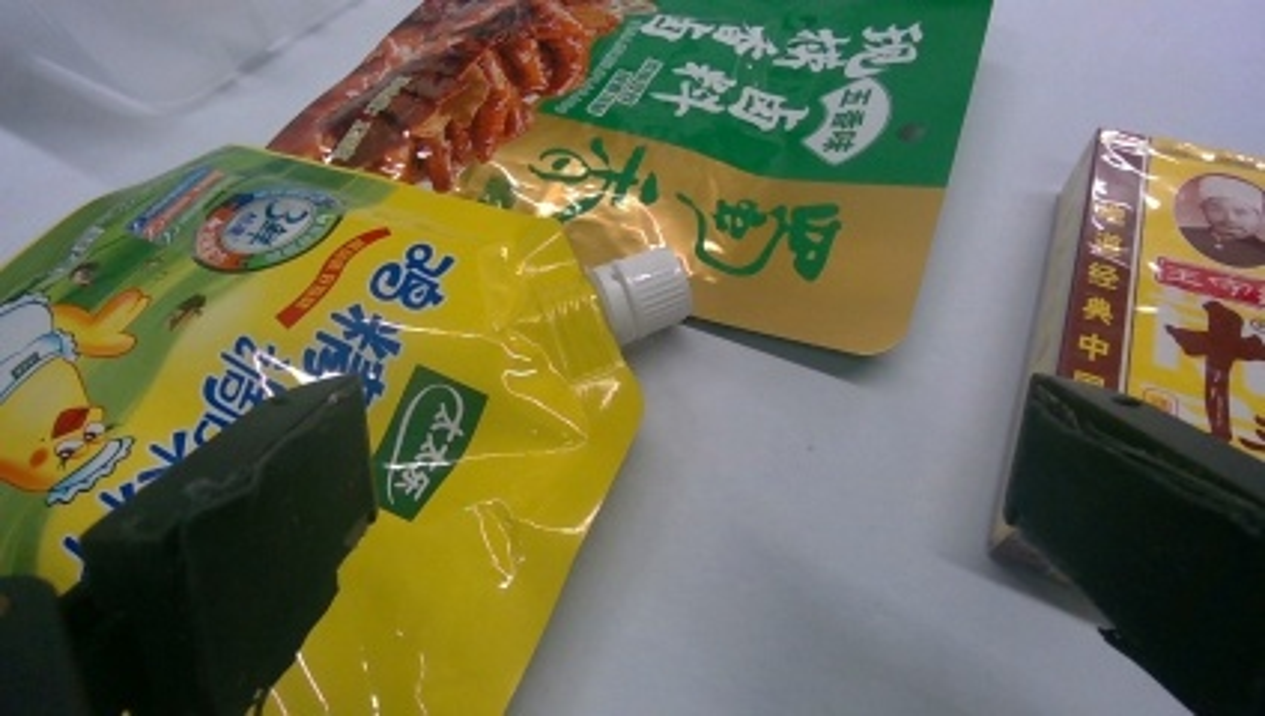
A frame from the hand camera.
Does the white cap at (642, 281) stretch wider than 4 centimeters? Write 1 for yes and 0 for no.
0
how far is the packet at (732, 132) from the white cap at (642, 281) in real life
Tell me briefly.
Best guess: 8.1 centimeters.
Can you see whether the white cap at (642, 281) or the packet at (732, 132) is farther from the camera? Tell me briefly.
Farther: the packet
